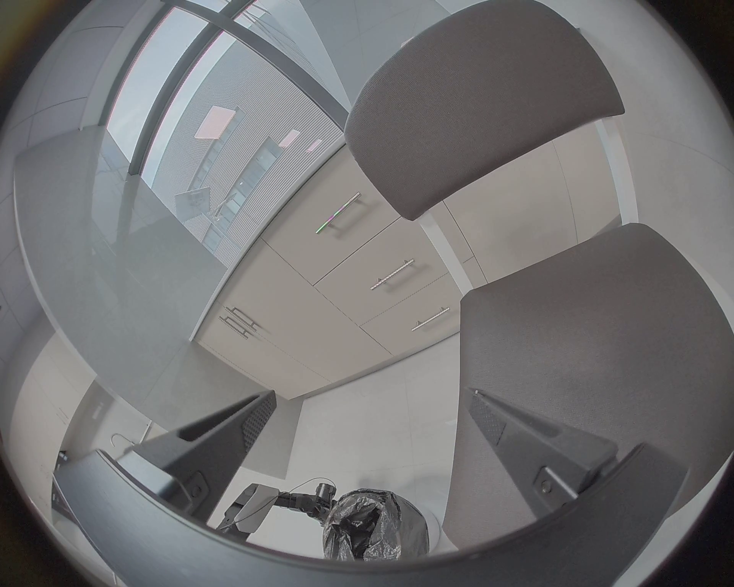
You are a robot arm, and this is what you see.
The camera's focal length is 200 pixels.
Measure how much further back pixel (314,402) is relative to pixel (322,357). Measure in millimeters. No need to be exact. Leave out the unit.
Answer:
283
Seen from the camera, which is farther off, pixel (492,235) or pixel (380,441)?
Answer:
pixel (380,441)
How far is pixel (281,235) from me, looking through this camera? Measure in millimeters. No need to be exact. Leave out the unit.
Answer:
523
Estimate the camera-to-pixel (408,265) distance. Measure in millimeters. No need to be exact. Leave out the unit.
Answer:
541
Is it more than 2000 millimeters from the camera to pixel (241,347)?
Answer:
nope
